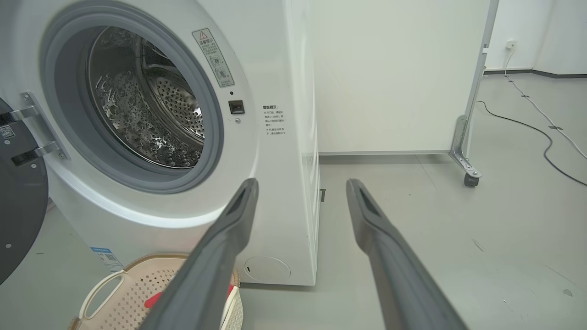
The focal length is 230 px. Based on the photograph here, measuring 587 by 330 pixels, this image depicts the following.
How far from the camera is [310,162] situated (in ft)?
1.48

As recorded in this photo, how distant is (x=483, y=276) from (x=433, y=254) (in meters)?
0.12

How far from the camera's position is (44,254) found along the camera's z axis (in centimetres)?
73.9

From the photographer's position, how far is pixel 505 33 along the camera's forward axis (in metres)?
2.17

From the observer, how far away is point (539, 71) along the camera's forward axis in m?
2.20

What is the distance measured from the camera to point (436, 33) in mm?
693

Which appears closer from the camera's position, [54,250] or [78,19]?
[78,19]

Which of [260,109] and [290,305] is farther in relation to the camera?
[290,305]

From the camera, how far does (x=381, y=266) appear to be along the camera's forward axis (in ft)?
0.23

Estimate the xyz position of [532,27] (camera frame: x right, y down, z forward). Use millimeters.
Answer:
(2426, -1555, 2072)

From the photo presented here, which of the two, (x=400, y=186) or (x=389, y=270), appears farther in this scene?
(x=400, y=186)

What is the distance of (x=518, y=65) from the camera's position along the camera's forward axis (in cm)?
228.4

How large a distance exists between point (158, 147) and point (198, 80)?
427 mm

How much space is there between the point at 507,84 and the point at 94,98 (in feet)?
9.63

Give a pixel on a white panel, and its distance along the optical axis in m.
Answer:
(390, 78), 0.795 m

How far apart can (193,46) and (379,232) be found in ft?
1.11

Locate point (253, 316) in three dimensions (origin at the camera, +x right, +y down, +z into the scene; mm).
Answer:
(-90, 309, 510)

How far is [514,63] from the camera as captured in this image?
228.1 cm
